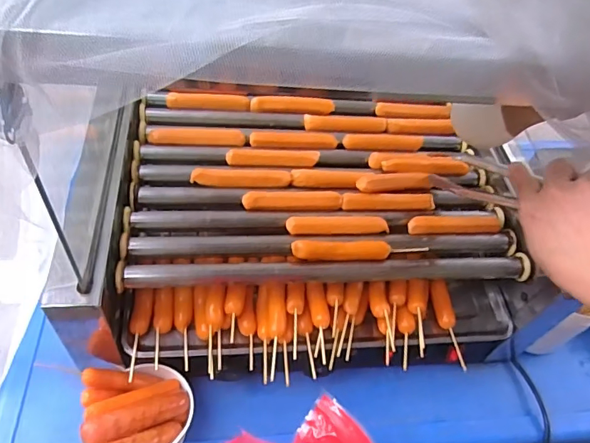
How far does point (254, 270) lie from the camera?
1.663ft

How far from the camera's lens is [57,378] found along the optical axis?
58.2 centimetres

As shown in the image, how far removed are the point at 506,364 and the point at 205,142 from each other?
0.532 m

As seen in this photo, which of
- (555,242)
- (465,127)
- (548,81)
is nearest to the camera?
(548,81)

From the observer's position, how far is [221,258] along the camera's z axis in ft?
1.850

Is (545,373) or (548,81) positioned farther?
(545,373)

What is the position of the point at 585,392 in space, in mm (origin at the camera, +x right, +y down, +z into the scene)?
(418, 246, 668)

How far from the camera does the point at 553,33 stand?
0.270 metres

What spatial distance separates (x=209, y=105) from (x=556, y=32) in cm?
47.9

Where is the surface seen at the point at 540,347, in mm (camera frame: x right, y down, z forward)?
(363, 185, 686)

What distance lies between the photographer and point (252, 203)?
54.8 cm

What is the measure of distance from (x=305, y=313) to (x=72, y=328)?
0.802ft

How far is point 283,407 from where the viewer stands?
612mm

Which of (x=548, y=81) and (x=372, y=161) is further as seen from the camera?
(x=372, y=161)

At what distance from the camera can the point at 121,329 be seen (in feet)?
1.668

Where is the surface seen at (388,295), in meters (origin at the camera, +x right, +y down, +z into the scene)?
(0.112, 0.089, 0.560)

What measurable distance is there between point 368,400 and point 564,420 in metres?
0.274

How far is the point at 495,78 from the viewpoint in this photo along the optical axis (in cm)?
27.9

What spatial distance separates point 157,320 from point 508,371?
498 mm

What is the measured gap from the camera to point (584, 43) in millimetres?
271

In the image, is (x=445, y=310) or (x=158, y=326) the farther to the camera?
(x=445, y=310)

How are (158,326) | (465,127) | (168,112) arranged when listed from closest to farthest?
(465,127)
(158,326)
(168,112)
